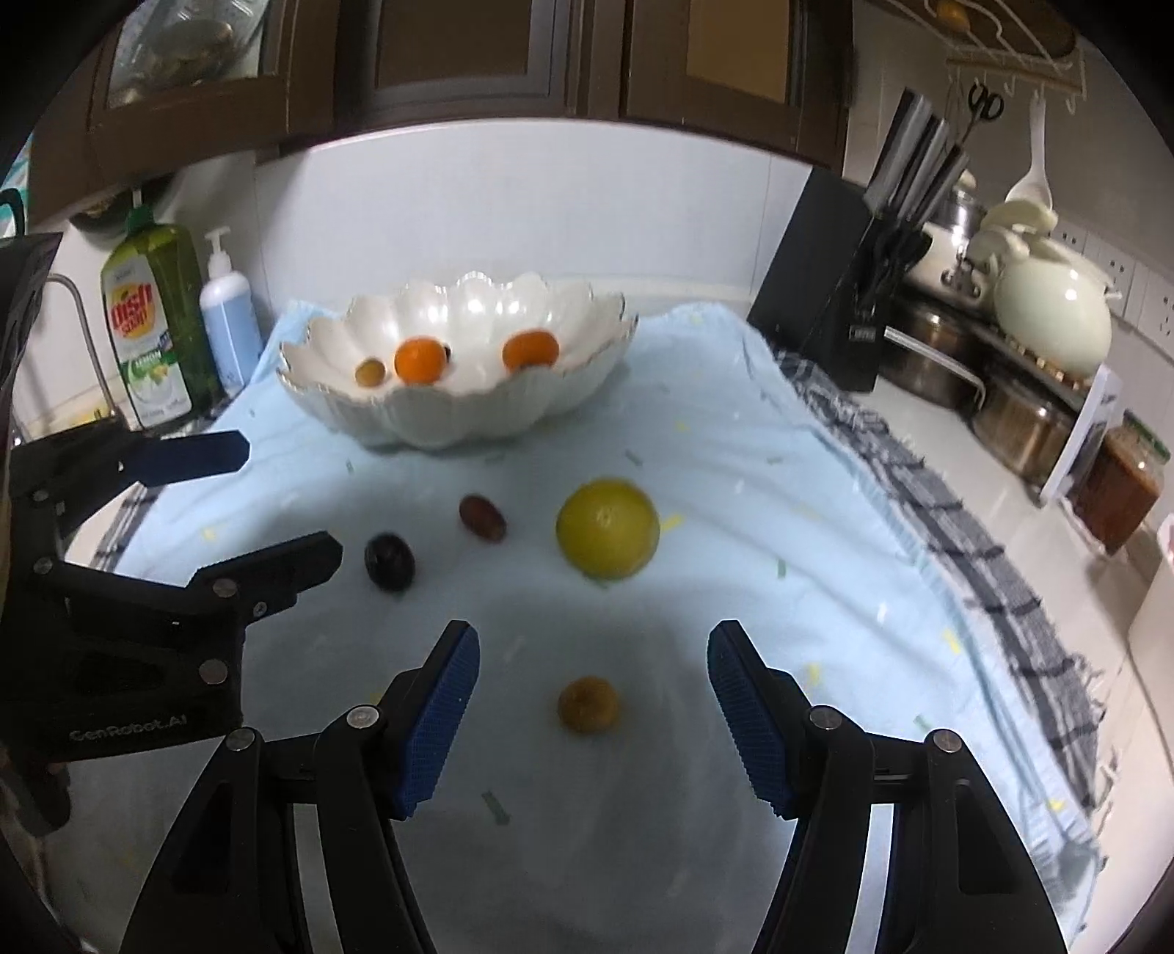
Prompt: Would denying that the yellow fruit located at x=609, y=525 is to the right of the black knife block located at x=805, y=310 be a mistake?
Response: no

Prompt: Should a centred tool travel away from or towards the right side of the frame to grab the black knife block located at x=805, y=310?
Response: towards

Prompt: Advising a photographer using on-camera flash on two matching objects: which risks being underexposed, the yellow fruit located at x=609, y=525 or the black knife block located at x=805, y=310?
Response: the black knife block

